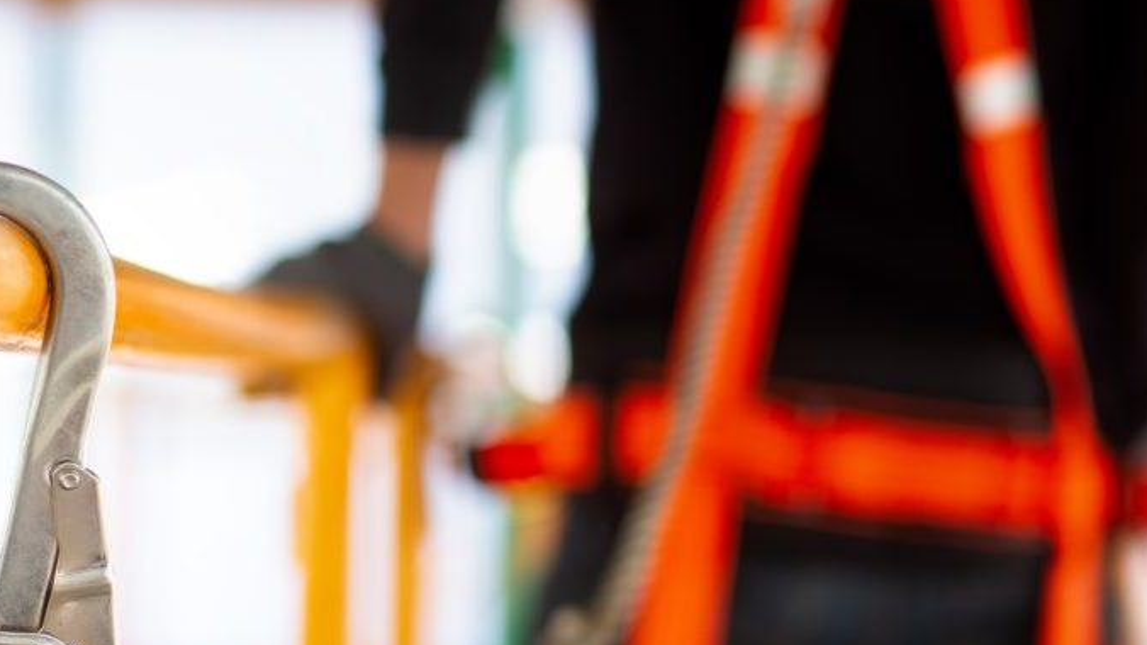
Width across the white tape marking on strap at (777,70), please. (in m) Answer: 0.04 m.
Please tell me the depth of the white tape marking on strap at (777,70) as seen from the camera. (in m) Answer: 1.30 m.
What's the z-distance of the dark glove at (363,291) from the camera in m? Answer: 1.42 m.
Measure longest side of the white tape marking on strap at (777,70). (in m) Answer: 0.05 m.
